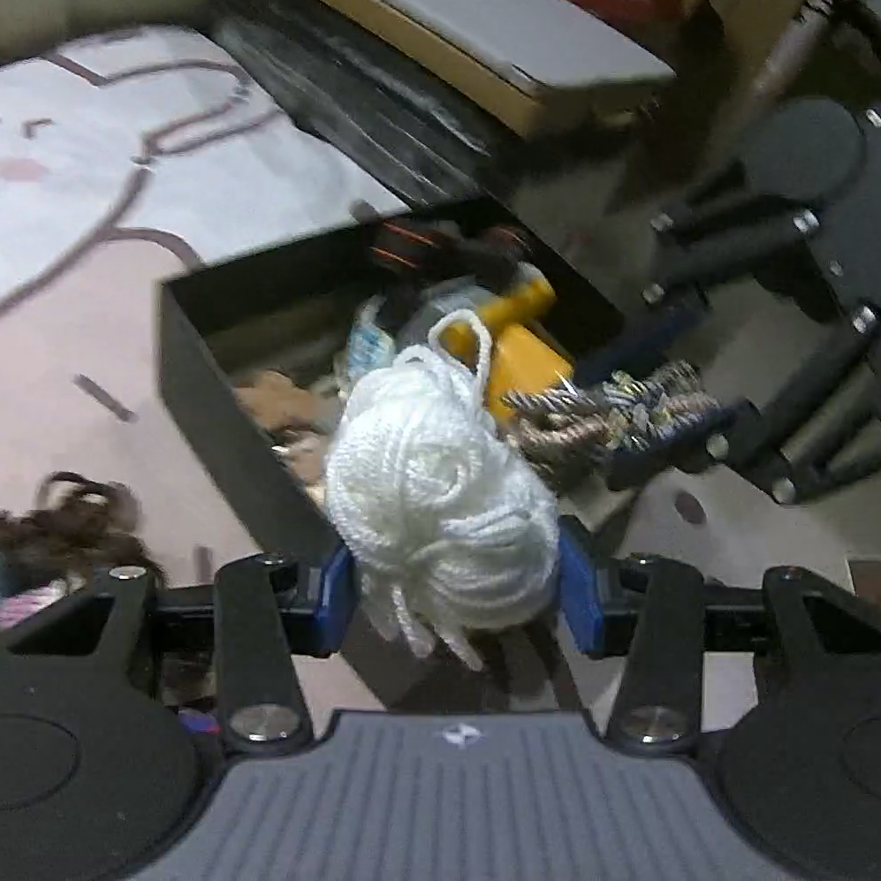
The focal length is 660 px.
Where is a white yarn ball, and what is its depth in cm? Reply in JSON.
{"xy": [449, 524], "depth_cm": 12.7}
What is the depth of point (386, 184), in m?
0.444
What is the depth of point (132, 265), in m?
0.324
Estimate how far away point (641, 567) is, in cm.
10.8
